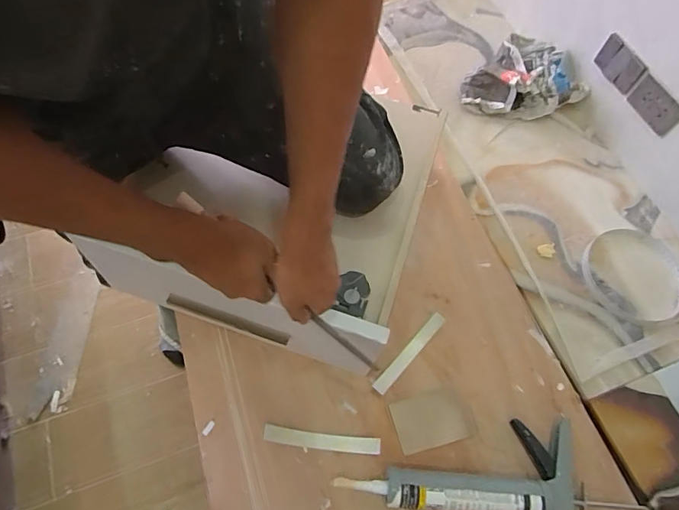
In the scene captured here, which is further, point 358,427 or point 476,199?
point 476,199

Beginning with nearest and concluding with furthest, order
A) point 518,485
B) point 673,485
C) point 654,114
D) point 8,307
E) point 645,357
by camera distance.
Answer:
point 518,485 → point 673,485 → point 645,357 → point 654,114 → point 8,307

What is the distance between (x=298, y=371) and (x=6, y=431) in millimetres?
896

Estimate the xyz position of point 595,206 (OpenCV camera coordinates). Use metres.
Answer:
(0.590, -0.110, 1.003)

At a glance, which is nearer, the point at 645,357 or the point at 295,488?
the point at 295,488

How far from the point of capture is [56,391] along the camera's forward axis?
3.674 ft

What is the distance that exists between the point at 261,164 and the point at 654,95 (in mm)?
873

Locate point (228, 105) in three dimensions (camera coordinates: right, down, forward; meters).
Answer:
(-0.137, -0.184, 0.535)

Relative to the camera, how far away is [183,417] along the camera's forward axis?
112.9 centimetres

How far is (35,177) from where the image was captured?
306 millimetres

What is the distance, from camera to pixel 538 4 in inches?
45.64

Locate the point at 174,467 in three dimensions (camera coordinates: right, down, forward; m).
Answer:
(-0.417, 0.536, 1.062)

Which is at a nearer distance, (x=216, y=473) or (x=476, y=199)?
(x=216, y=473)

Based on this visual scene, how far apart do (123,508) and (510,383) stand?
93.4 cm

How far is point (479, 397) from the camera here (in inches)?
27.47

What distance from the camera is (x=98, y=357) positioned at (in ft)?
3.89

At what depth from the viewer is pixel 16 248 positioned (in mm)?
1308

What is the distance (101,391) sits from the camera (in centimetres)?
113.8

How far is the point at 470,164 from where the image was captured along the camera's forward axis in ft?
3.40

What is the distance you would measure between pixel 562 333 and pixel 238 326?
619 millimetres

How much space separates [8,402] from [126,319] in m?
0.34

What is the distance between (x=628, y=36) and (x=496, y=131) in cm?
33.5

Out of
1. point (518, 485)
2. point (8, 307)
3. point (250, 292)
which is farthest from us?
point (8, 307)
